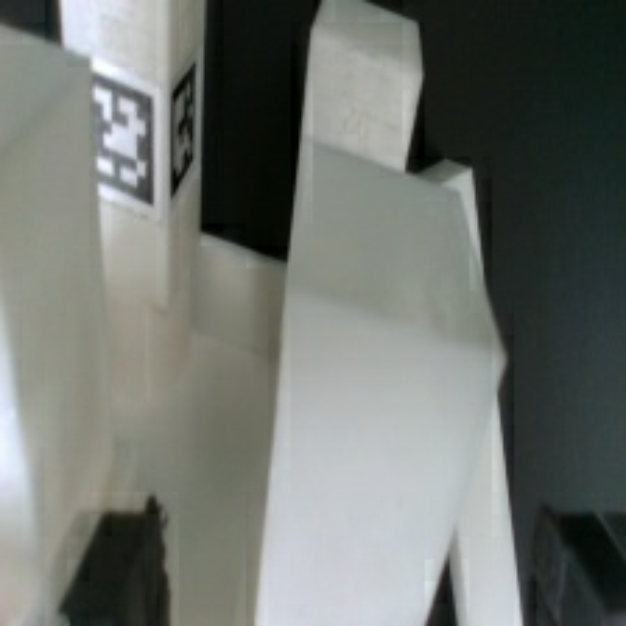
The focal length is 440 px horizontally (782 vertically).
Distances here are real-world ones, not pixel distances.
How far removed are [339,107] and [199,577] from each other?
8.8cm

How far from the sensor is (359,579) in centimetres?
7.9

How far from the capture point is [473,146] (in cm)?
17.9

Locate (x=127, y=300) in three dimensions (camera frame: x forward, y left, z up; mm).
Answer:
(153, 66, 2)

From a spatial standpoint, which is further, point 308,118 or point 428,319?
point 308,118

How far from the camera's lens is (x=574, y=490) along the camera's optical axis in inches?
7.85

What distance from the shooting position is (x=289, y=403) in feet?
0.224

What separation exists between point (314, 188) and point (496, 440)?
116 millimetres

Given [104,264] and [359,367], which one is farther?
[104,264]

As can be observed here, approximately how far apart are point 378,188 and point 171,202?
0.085 metres

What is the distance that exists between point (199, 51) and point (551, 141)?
0.138 meters

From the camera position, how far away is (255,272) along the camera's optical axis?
0.179 m

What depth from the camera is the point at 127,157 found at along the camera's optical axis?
0.135m

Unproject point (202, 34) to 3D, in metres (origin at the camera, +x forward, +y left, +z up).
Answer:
(0.150, 0.039, 0.052)

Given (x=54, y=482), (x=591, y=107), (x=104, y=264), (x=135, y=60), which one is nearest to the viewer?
(x=54, y=482)

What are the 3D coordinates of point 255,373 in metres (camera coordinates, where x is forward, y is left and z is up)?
(0.181, 0.025, -0.015)

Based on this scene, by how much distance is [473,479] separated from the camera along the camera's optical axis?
0.166m

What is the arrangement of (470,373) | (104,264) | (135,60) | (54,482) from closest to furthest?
(470,373), (54,482), (135,60), (104,264)

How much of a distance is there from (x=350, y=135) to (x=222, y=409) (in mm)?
78

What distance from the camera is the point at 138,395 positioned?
0.534 feet

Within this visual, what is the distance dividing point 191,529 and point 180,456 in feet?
0.061

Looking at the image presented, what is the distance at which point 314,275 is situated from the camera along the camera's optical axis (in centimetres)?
6.4

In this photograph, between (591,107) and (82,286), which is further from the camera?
(591,107)
